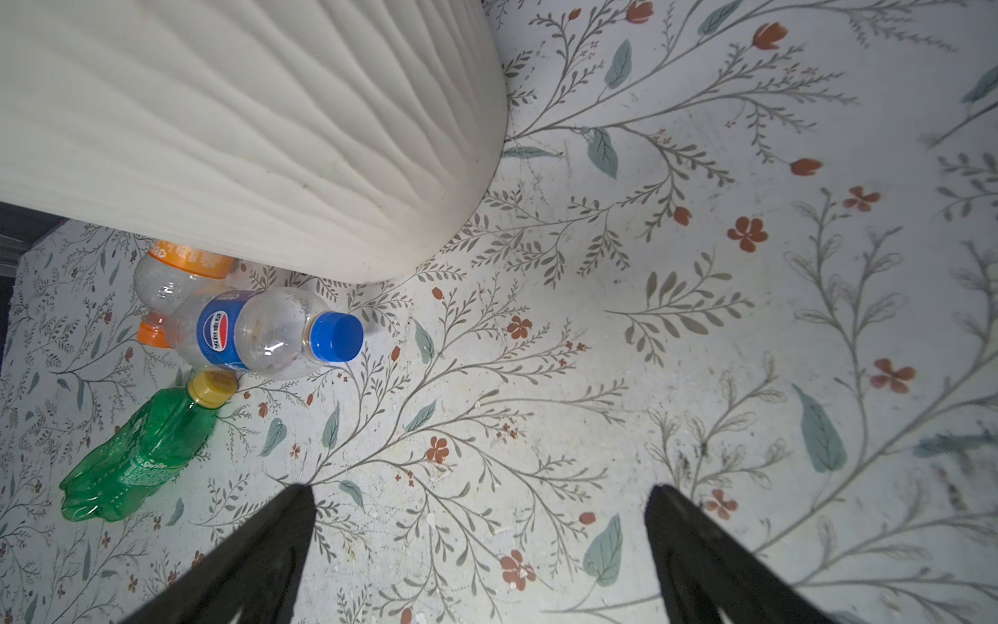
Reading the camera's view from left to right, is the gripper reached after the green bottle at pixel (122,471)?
yes
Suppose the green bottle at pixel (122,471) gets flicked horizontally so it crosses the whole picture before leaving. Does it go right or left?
right
